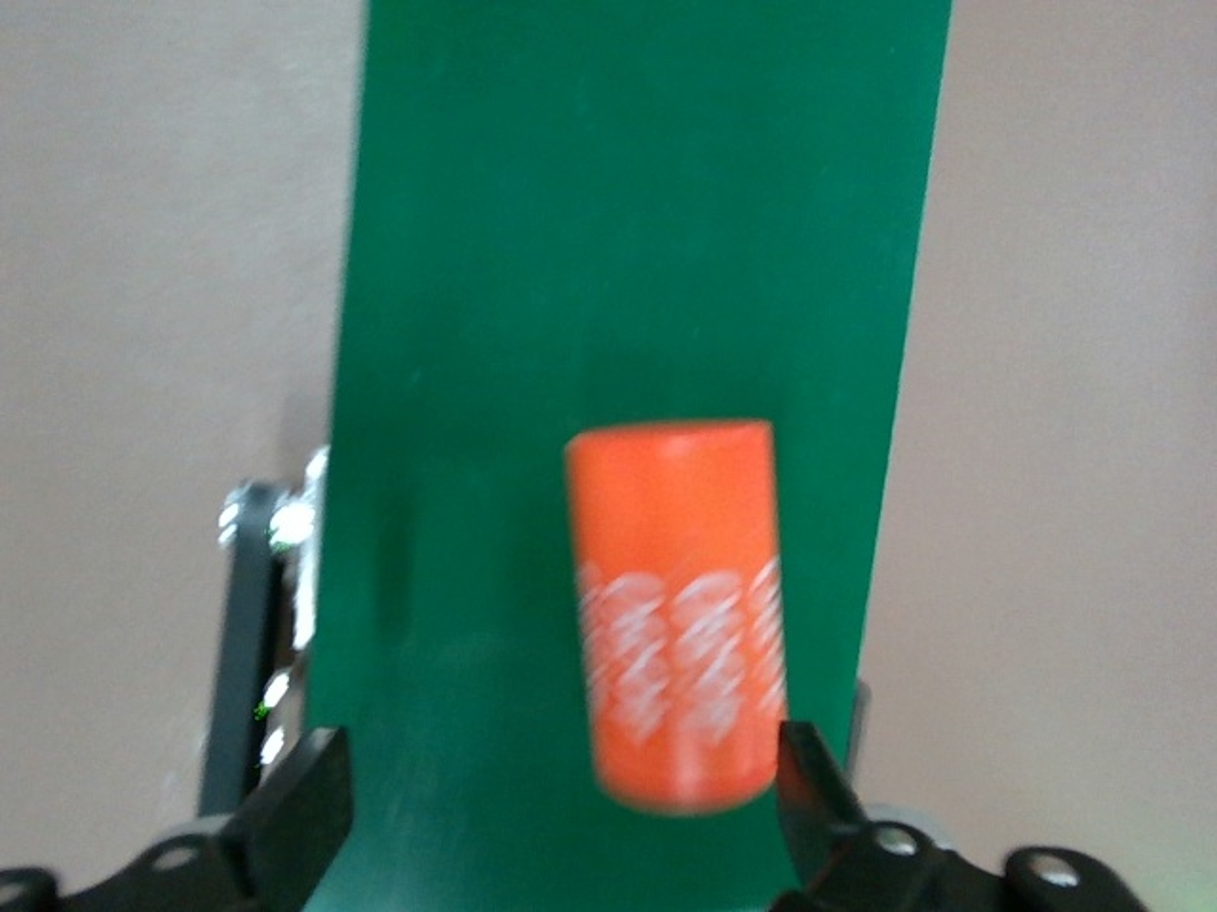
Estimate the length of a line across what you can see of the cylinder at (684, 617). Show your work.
True size ≈ 4.4 cm
Opposite edges: (581, 623), (781, 612)
Size in the image = √((781 − 581)² + (623 − 612)²) = 200 px
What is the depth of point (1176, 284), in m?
0.32
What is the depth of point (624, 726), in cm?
15.8
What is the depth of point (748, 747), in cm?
15.5
